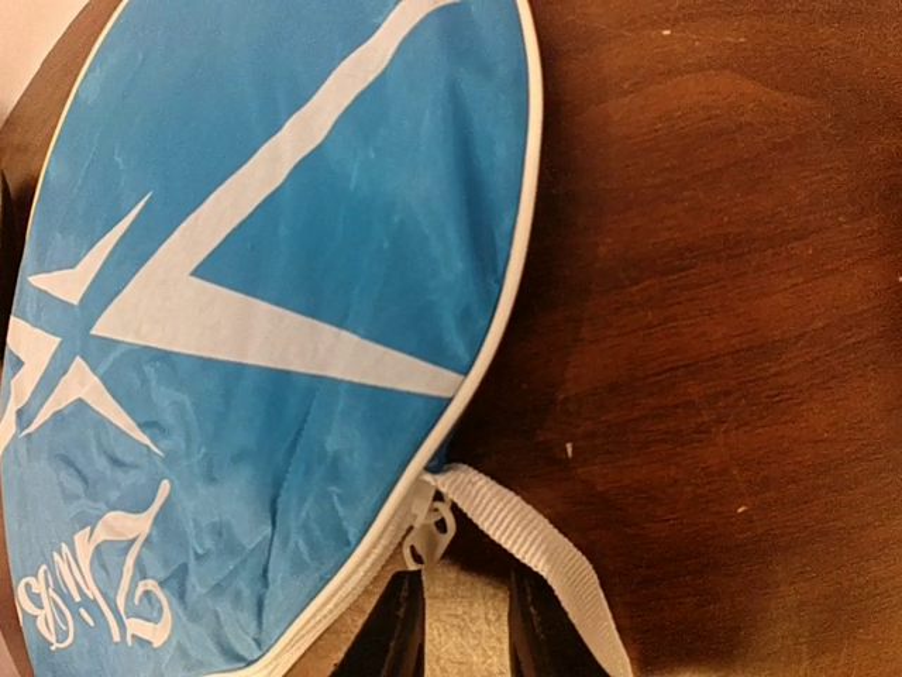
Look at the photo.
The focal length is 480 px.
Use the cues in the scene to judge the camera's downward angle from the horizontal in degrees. 69
